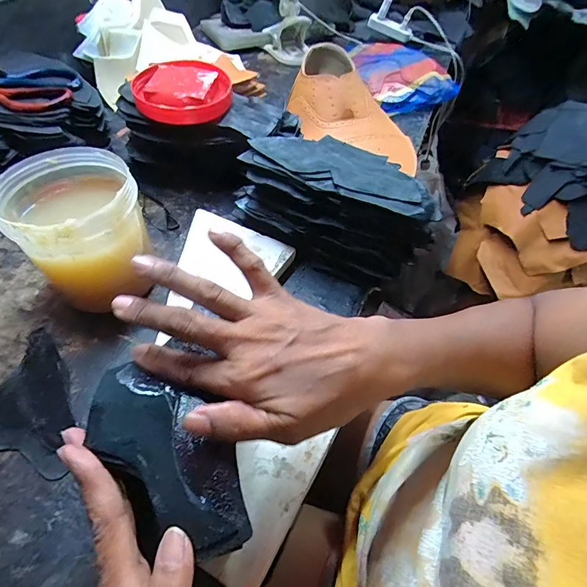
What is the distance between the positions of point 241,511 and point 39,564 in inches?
7.22

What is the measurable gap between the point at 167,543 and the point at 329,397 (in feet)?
0.36

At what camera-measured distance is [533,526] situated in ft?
0.57

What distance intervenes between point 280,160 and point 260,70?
506 millimetres

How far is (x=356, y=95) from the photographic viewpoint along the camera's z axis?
61.9cm

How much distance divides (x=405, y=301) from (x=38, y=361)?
1.18 metres

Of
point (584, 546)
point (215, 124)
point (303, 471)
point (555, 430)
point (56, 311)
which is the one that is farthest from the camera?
point (215, 124)

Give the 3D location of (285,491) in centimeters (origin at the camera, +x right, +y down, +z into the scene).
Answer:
(-0.6, 14.9, 29.0)

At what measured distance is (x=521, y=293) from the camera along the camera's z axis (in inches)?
35.67

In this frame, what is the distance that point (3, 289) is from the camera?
0.43 metres

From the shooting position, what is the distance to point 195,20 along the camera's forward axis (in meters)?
0.93

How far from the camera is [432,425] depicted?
43.3 cm

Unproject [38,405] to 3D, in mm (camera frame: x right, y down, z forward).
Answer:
(-233, 103, 351)

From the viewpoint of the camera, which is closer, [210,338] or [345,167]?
[210,338]

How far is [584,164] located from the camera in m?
0.81

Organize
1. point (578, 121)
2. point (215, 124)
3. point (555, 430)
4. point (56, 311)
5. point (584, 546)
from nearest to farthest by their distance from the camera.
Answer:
1. point (584, 546)
2. point (555, 430)
3. point (56, 311)
4. point (215, 124)
5. point (578, 121)

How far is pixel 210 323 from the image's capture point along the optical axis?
0.22m

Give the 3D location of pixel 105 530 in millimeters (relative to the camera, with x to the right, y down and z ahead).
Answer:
(-93, 118, 191)

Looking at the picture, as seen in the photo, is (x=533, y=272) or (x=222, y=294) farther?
(x=533, y=272)

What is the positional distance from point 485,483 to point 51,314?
1.396 feet

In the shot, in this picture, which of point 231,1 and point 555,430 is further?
point 231,1

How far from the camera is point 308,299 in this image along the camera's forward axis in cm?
44.1

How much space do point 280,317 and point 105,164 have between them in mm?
281
